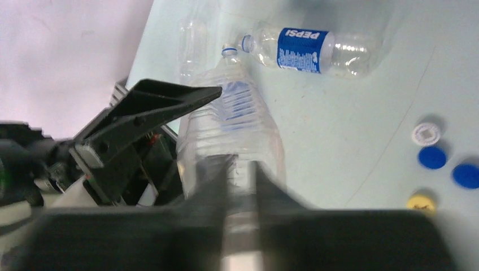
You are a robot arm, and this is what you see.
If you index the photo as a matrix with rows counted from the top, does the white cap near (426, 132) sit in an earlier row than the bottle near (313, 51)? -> No.
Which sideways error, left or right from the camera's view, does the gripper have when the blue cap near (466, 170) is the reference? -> Left.
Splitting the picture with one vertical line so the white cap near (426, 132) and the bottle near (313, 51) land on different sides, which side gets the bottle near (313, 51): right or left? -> Left.
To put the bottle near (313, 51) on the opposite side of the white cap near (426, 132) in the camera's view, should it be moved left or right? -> Right.
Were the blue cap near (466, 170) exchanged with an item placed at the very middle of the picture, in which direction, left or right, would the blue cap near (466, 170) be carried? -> Left.
